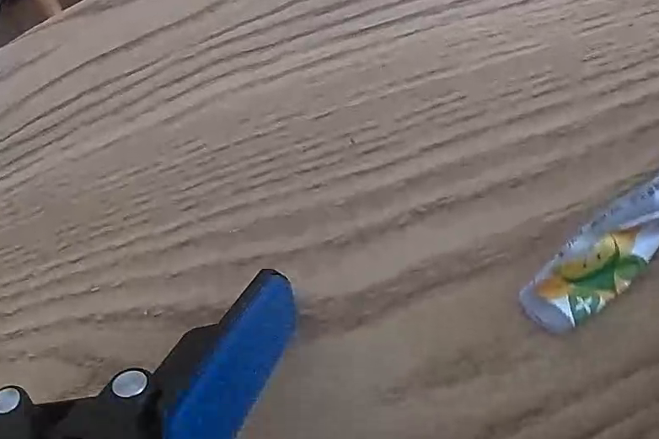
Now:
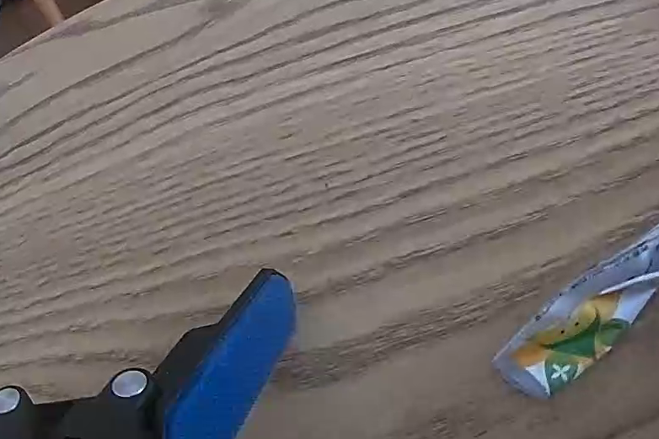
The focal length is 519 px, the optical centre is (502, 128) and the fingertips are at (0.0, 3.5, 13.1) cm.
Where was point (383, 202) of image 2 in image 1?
[408, 155]
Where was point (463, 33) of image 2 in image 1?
[480, 3]
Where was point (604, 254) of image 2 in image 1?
[620, 197]
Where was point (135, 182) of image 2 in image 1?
[160, 145]
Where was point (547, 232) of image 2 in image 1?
[564, 181]
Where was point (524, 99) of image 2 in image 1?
[538, 62]
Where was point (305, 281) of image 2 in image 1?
[335, 229]
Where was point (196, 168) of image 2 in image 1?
[221, 130]
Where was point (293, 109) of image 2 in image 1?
[318, 73]
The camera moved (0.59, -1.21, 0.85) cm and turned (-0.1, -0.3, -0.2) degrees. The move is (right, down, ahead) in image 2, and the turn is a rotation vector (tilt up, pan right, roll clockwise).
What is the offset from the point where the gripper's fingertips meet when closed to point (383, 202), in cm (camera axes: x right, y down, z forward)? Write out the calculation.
Same point in image 1: (408, 155)
Lens distortion: small
With the camera's turn undone = (408, 155) rotated by (0.1, 0.3, 0.2) degrees = (411, 154)
Shift in y = 154 - 202 = -48 px
Pixels from centre = 154 - 128 = 26 px
Depth = (focal length · move down - pixels from centre · move ahead) / shift = (519 · (-1.21) - 26 · 0.85) / (-48) = (-627.99 - 22.1) / (-48) = -650.09 / (-48) = 13.5 cm
Right of the camera = (x - centre x) · depth / focal length = (383 - 502) · 13.5 / 519 = -3.1 cm
Down from the camera = (y - centre y) · depth / focal length = (202 - 128) · 13.5 / 519 = 1.9 cm
Offset = (right, down, depth) - fingertips = (-3.1, 1.9, 13.5) - (0.0, 3.5, 13.1) = (-3.1, -1.6, 0.4) cm
If I closed now, would that point be between the fingertips? maybe
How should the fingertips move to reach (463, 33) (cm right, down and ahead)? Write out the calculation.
Same point in image 1: (480, 3)
Lens distortion: small
With the camera's turn undone = (480, 3) rotated by (0.1, 0.3, 0.2) degrees = (483, 2)
Shift in y = 2 - 33 = -31 px
Pixels from centre = 2 - 128 = -126 px
Depth = (focal length · move down - pixels from centre · move ahead) / shift = (519 · (-1.21) - (-126) · 0.85) / (-31) = (-627.99 - (-107.1)) / (-31) = -520.89 / (-31) = 16.8 cm
Right of the camera = (x - centre x) · depth / focal length = (463 - 502) · 16.8 / 519 = -1.3 cm
Down from the camera = (y - centre y) · depth / focal length = (33 - 128) · 16.8 / 519 = -3.1 cm
Offset = (right, down, depth) - fingertips = (-1.3, -3.1, 16.8) - (0.0, 3.5, 13.1) = (-1.3, -6.6, 3.7) cm
If I closed now, would that point be between the fingertips? no
